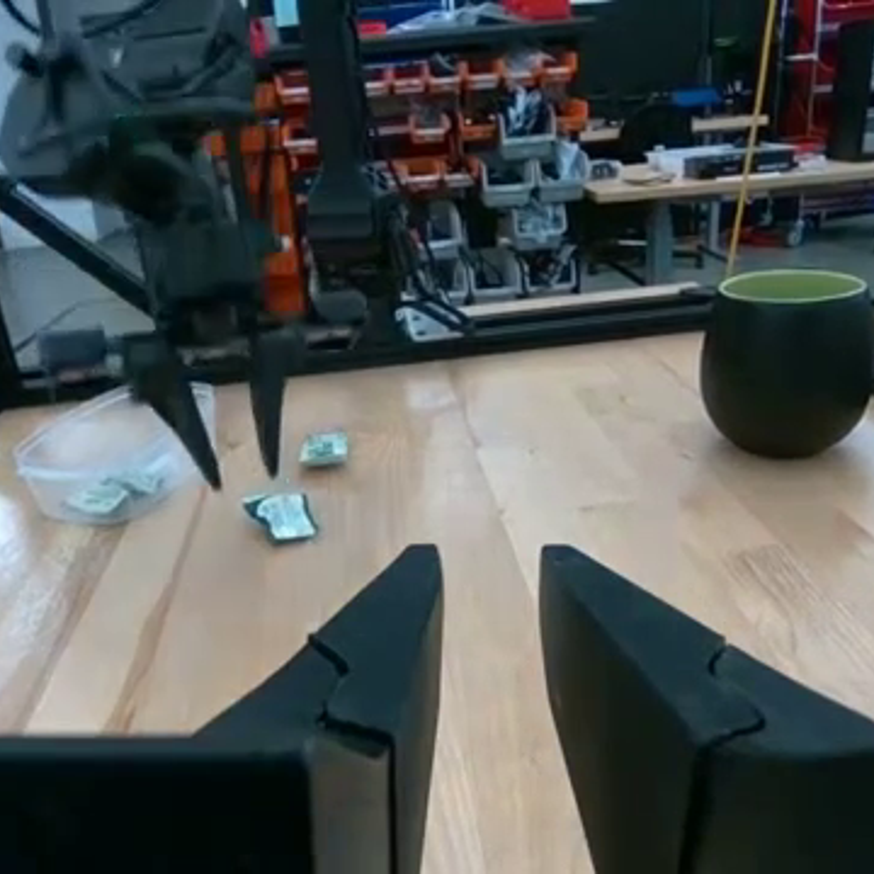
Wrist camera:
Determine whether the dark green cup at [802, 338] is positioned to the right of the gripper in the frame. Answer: Yep
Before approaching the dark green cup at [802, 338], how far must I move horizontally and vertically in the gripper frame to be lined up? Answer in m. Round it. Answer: The gripper should go 0.22 m to the right and 0.05 m down.
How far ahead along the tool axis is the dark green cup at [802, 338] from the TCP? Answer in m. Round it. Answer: 0.35 m in the pointing direction.
